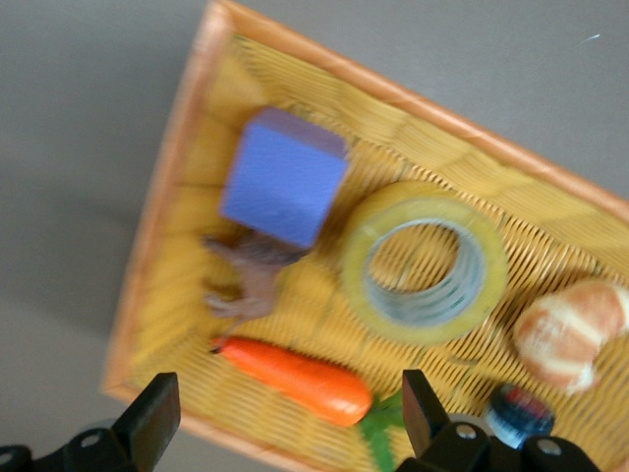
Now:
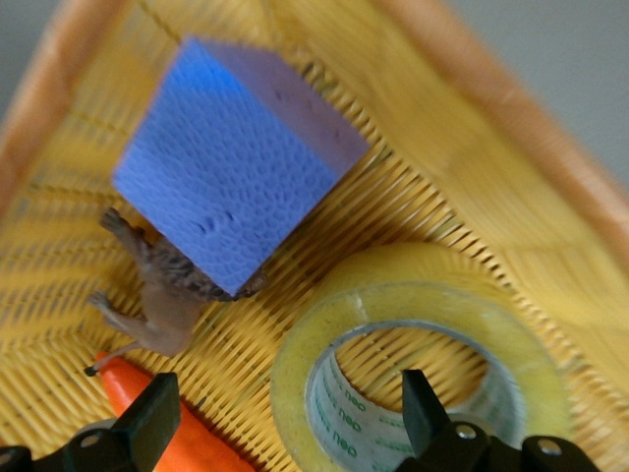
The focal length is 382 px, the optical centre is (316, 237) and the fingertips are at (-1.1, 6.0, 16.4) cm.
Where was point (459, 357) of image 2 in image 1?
[440, 242]
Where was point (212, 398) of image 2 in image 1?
[297, 337]
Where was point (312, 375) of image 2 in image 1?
[363, 277]
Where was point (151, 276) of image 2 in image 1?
[244, 266]
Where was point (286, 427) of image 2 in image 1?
[361, 314]
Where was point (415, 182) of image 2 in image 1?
[378, 149]
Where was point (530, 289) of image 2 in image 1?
[462, 185]
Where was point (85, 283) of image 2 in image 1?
[193, 295]
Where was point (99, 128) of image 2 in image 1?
[197, 188]
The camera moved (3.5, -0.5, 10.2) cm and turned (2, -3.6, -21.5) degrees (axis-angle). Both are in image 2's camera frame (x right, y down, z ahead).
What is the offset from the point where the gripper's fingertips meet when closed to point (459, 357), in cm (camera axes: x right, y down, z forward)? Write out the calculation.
Same point in image 1: (440, 242)
Lens distortion: small
Corrected for the turn = (440, 242) rotated by (-2, 3.6, 21.5) degrees = (454, 306)
Shift in y = 306 - 357 = -51 px
Pixels from centre = 306 - 237 = 69 px
Depth = (focal length * move down - pixels from centre * move ahead) / shift = (382 * (-0.5) - 69 * 10.2) / (-51) = (-191 - 703.8) / (-51) = -894.8 / (-51) = 17.5 cm
Right of the camera = (x - centre x) * depth / focal length = (459 - 316) * 17.5 / 382 = 6.6 cm
Down from the camera = (y - centre y) * depth / focal length = (357 - 237) * 17.5 / 382 = 5.5 cm
Offset = (right, down, depth) - fingertips = (6.6, 5.5, 17.5) - (-1.1, 6.0, 16.4) = (7.7, -0.5, 1.1) cm
Between the fingers? no
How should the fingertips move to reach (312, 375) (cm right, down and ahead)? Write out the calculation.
Same point in image 1: (363, 277)
Lens distortion: small
Corrected for the turn = (363, 277) rotated by (-2, 3.6, 21.5) degrees = (367, 310)
Shift in y = 310 - 375 = -65 px
Pixels from centre = 310 - 237 = 73 px
Depth = (focal length * move down - pixels from centre * move ahead) / shift = (382 * (-0.5) - 73 * 10.2) / (-65) = (-191 - 744.6) / (-65) = -935.6 / (-65) = 14.4 cm
Right of the camera = (x - centre x) * depth / focal length = (312 - 316) * 14.4 / 382 = -0.2 cm
Down from the camera = (y - centre y) * depth / focal length = (375 - 237) * 14.4 / 382 = 5.2 cm
Offset = (right, down, depth) - fingertips = (-0.2, 5.2, 14.4) - (-1.1, 6.0, 16.4) = (0.9, -0.8, -2.0) cm
Between the fingers? yes
